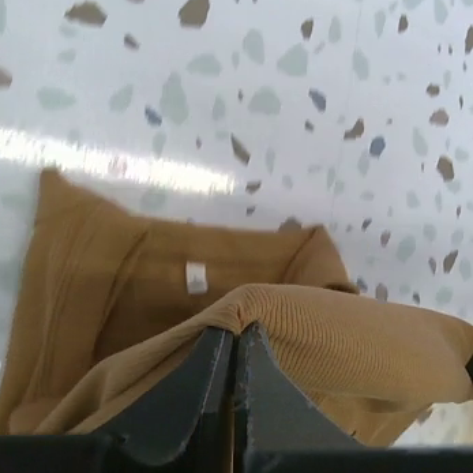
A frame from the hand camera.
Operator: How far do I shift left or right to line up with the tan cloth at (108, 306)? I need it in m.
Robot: Close to 0.069 m left.
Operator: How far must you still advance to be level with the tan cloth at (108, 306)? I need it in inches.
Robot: 2.8 in.
